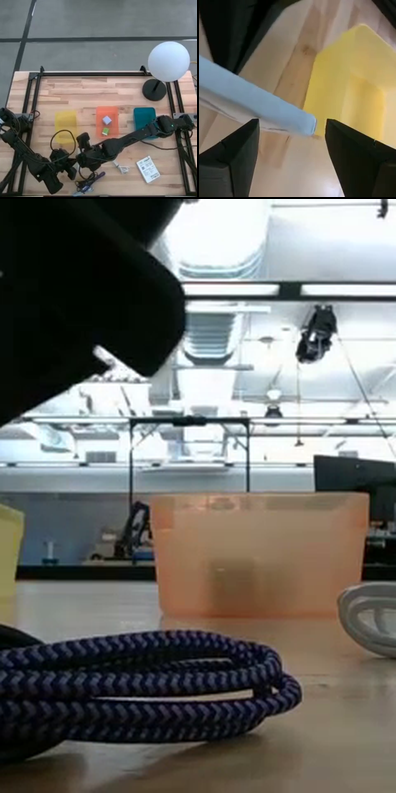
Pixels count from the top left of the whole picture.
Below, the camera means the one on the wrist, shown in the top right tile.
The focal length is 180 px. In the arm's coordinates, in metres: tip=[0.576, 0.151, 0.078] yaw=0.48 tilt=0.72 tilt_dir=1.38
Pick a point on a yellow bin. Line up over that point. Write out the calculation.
Yellow bin: at (378, 104)
Where the gripper would land: (251, 129)
Gap right in the image ≈ 0.218 m
Gap up in the image ≈ 0.043 m
Image right, in the arm's axes = (cos(yaw), sin(yaw)) = (cos(0.48), sin(0.48)) = (0.887, 0.462)
Image up, in the arm's axes = (-sin(yaw), cos(yaw)) = (-0.462, 0.887)
Move = gap right × image right + gap up × image up = 0.218 × (0.887, 0.462) + 0.043 × (-0.462, 0.887) = (0.174, 0.139) m
Goal = tip + move = (0.576, 0.151) + (0.174, 0.139) = (0.750, 0.290) m
Length of the move = √(0.174² + 0.139²) = 0.223 m
Lined up to begin with (within 0.02 m)? 0.223 ≥ 0.02, so no
